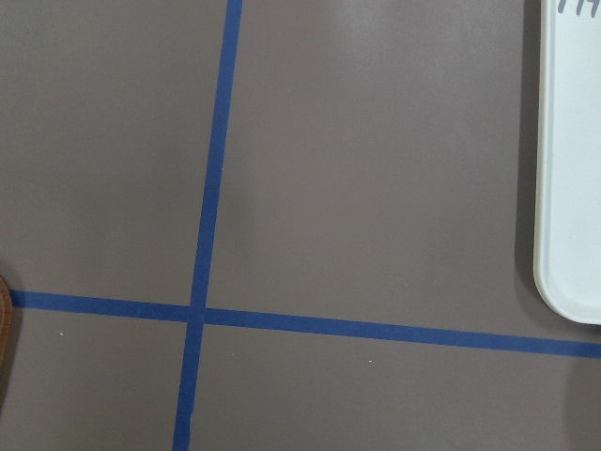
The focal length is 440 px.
**what's the real distance pixel x=567, y=212 to pixel x=259, y=184
(Unit: millimeters) Tell me briefly.**
Pixel x=567, y=212 and pixel x=259, y=184 sit about 213 mm from each other.

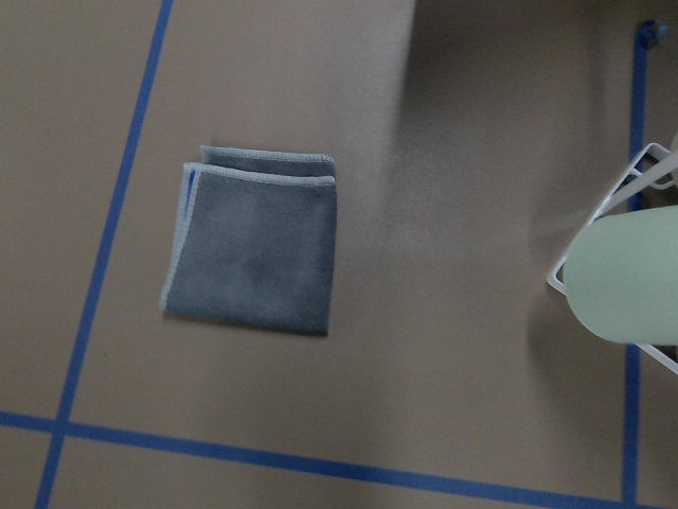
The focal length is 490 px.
**what's the real distance pixel x=602, y=367 to pixel x=374, y=75
(Unit: millimeters) Tell me briefly.**
Pixel x=602, y=367 and pixel x=374, y=75 sit about 279 mm from each other.

